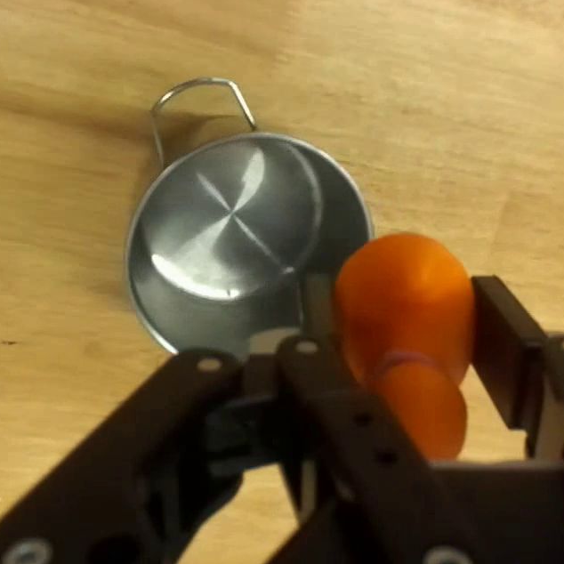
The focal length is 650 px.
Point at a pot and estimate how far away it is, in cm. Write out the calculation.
Position in the image: (234, 231)
Edge pixels: (145, 325), (290, 136)
Span in pixels = √((290 − 145)² + (325 − 136)²) = 238 px
Actual span ≈ 9.9 cm
Depth = focal length × actual span ÷ span in pixels = 650 × 9.9 ÷ 238 = 27.0 cm
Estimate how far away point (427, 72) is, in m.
0.299
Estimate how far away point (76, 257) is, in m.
0.294
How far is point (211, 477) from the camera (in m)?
0.118
